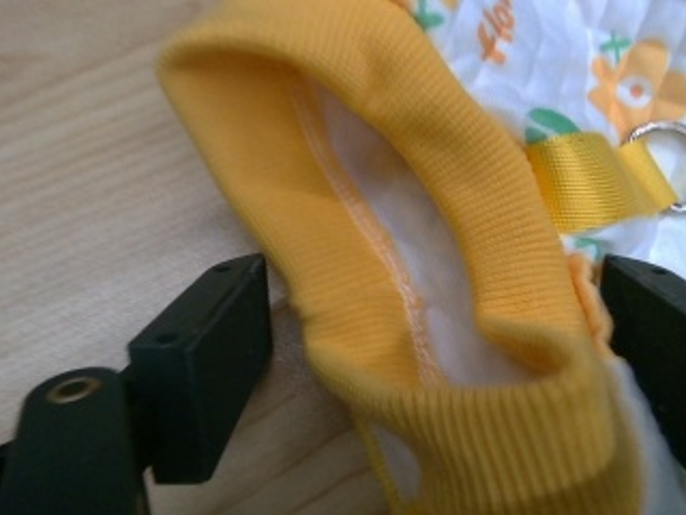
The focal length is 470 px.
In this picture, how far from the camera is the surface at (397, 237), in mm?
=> 81 millimetres from the camera.
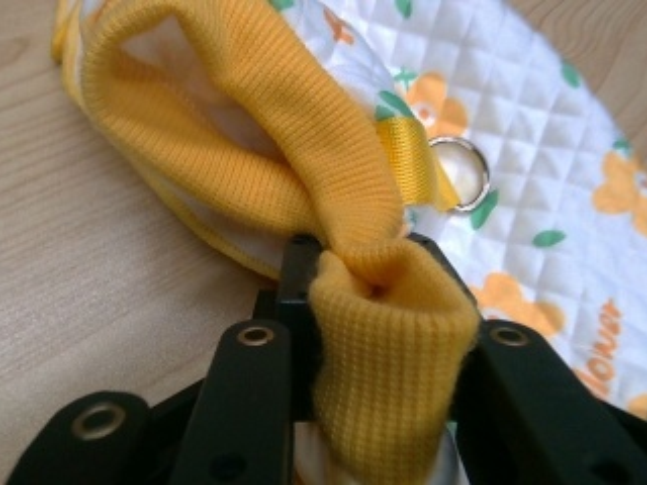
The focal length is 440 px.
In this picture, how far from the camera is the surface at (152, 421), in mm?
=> 60 millimetres from the camera.
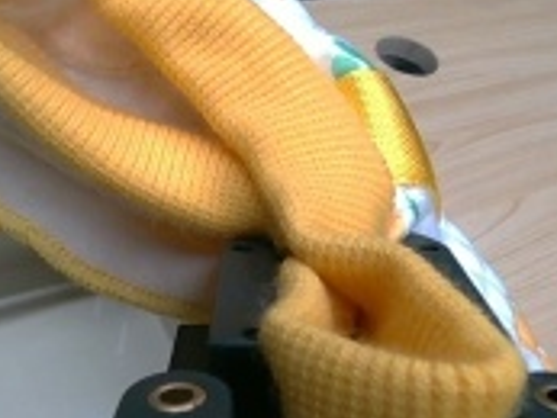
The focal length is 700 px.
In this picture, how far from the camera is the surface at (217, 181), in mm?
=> 106 millimetres from the camera.
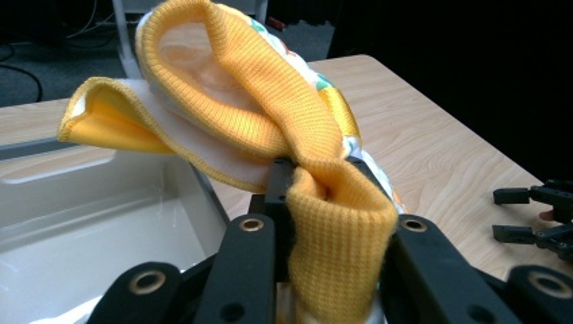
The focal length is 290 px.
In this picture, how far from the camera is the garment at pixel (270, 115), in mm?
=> 106 millimetres from the camera.
